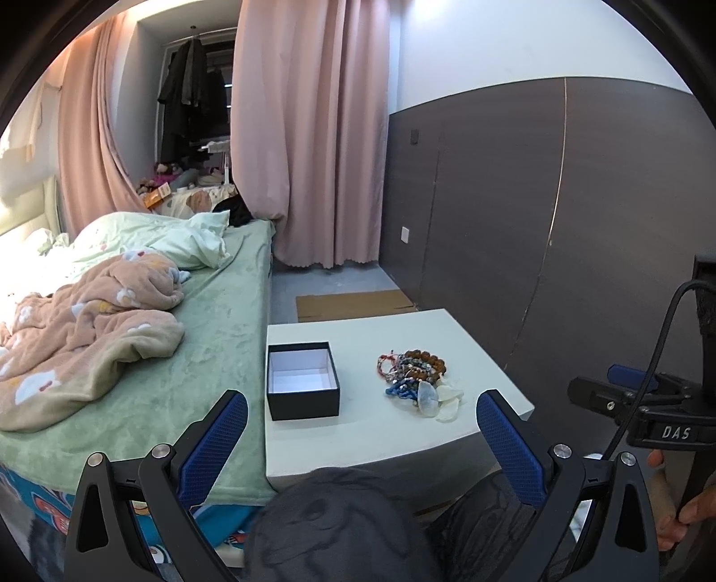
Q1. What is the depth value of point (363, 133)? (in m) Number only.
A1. 1.574

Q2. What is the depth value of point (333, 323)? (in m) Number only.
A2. 0.626

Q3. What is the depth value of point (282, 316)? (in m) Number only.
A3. 1.476

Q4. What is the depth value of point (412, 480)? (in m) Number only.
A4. 0.397

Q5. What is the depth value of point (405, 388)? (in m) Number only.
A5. 0.427

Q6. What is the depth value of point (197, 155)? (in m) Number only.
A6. 2.343

